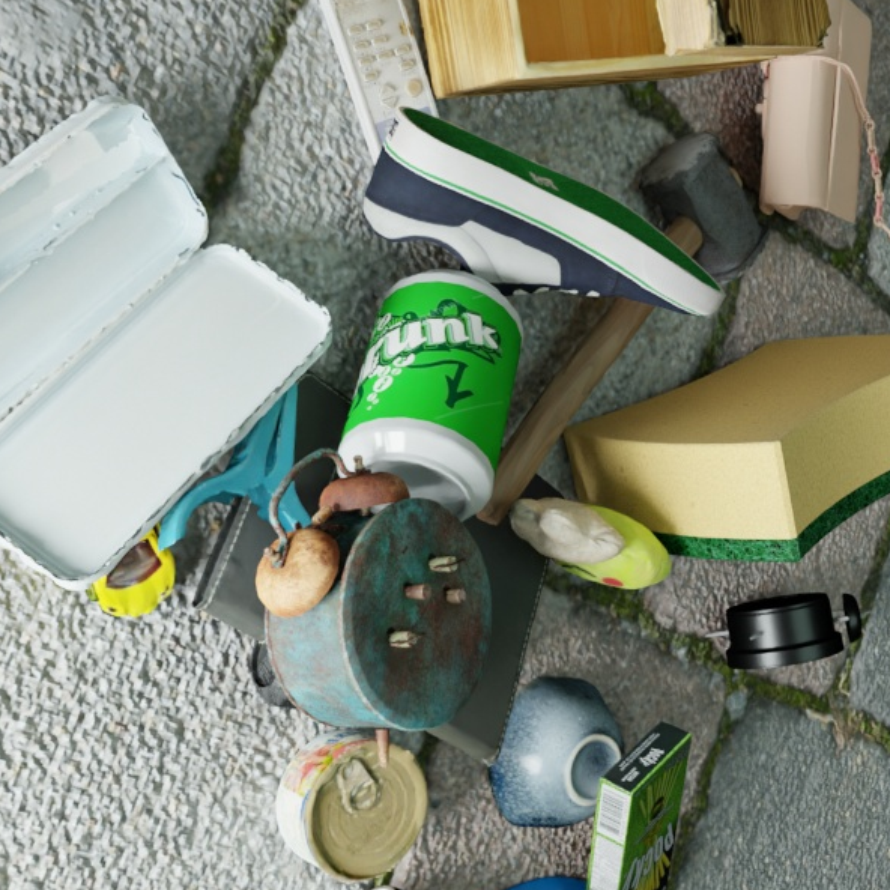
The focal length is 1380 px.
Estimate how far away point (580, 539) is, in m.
0.827
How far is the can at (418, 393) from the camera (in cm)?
79.4
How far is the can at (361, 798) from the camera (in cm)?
83.7
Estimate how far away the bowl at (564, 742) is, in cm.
94.1
